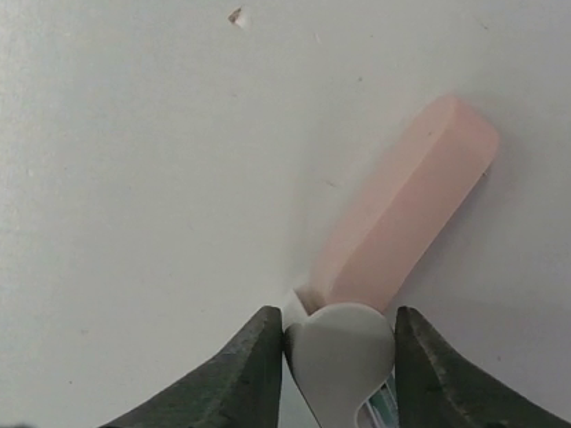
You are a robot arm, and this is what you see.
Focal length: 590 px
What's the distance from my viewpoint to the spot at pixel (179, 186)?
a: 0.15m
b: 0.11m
a
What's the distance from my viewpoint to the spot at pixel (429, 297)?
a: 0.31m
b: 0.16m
b
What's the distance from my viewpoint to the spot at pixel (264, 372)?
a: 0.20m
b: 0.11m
b
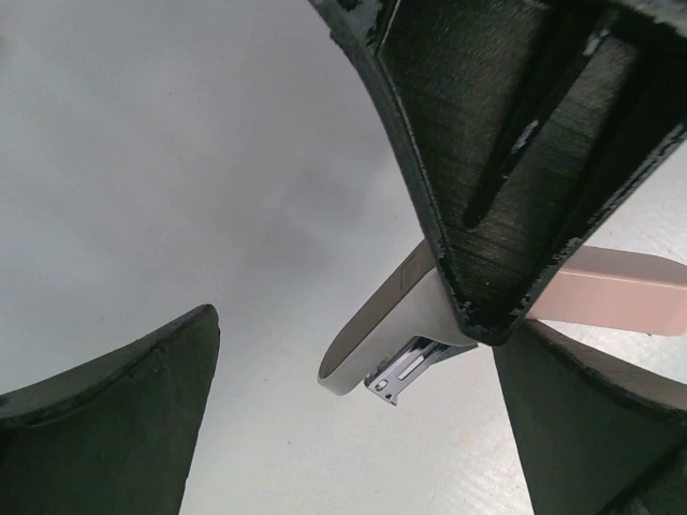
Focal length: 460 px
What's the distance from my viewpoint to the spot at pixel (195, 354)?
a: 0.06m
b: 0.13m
b
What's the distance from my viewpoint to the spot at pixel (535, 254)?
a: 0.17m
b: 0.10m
b
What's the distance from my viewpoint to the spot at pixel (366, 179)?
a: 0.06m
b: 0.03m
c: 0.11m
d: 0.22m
d
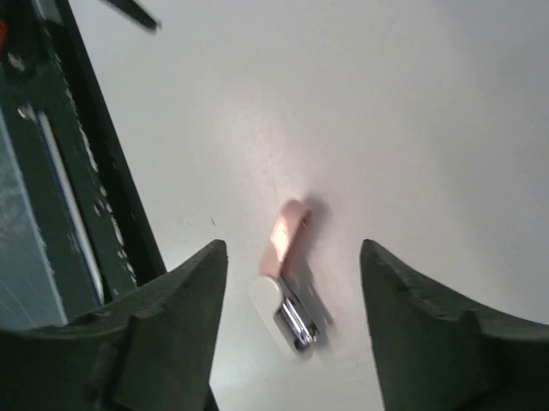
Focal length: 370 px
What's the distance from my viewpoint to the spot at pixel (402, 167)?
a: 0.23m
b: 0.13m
a
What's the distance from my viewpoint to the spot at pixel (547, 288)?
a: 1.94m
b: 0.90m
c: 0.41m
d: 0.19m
d
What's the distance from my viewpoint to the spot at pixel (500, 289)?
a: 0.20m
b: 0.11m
a
